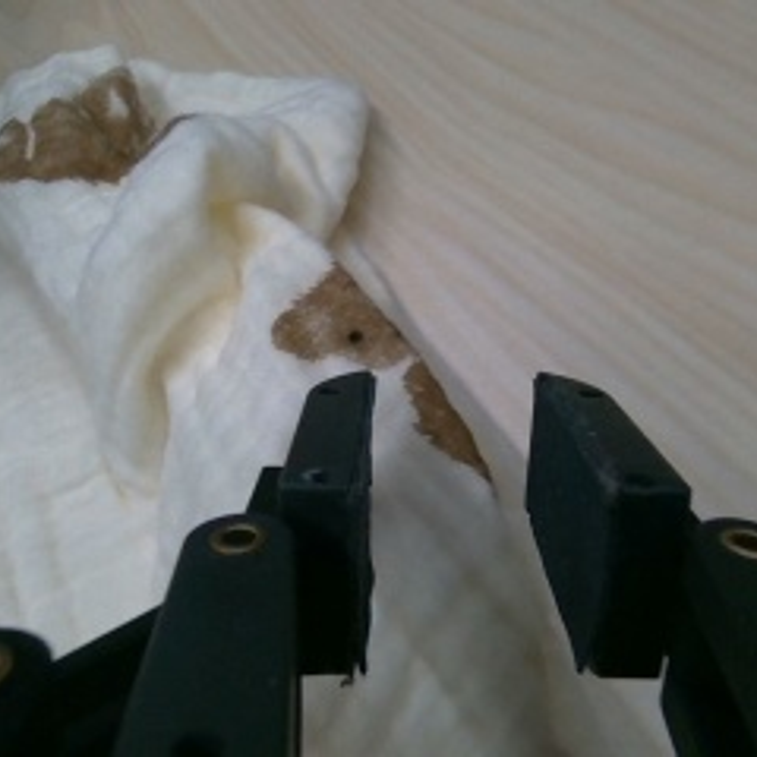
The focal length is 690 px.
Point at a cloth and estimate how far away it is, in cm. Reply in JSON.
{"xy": [52, 370], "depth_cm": 17.2}
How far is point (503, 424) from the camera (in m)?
0.150
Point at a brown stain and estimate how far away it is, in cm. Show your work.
Location: (86, 140)
Endpoints: (4, 181), (145, 111)
Apparent span = √((145 − 4)² + (181 − 111)²) = 157 px
Actual span ≈ 4.4 cm
Depth = focal length × actual span / apparent span = 690 × 4.4 / 157 = 19.3 cm
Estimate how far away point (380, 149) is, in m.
0.203
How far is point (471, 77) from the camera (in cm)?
21.6
